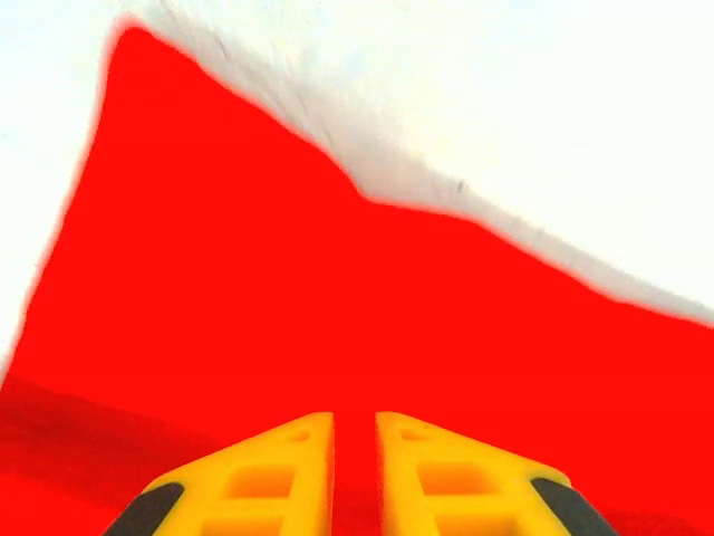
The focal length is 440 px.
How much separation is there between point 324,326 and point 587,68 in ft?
0.38

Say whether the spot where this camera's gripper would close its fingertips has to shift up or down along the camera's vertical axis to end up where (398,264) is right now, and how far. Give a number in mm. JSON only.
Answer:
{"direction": "up", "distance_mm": 37}

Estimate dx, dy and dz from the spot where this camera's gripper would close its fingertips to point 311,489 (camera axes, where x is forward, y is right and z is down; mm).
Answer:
(-31, -6, -4)

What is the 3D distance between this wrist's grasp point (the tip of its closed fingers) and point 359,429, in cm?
5.8

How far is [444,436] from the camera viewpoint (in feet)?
0.25

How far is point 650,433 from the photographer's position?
0.512 feet

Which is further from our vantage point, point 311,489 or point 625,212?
point 625,212

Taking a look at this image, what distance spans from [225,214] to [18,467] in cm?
10.9

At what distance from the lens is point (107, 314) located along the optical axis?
0.450 ft

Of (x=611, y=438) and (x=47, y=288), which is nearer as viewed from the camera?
(x=47, y=288)

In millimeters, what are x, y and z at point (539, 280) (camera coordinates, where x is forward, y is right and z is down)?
(145, 63, 4)

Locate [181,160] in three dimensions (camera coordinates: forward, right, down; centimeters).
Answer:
(13.1, -5.1, -3.3)

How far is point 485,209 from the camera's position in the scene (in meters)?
0.14

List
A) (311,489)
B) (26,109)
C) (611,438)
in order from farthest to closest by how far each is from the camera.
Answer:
(611,438) > (26,109) > (311,489)

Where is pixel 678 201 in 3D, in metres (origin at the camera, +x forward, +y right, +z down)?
(0.146, 0.111, -0.023)

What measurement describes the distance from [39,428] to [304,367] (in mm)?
88

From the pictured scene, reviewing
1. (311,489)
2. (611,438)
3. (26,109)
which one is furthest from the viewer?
(611,438)

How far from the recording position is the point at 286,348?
142 mm

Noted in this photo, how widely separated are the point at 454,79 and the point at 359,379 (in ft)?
0.33

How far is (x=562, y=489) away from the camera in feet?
0.20

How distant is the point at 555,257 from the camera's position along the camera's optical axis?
0.15 metres

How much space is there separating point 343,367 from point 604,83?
0.406 feet

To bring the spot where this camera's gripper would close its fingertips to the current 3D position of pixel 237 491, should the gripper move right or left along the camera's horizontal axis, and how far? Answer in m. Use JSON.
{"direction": "left", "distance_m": 0.019}

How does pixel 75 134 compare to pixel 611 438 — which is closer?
pixel 75 134

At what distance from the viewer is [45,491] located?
0.14 metres

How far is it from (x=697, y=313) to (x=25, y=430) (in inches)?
9.17

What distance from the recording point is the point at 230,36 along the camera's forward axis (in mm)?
127
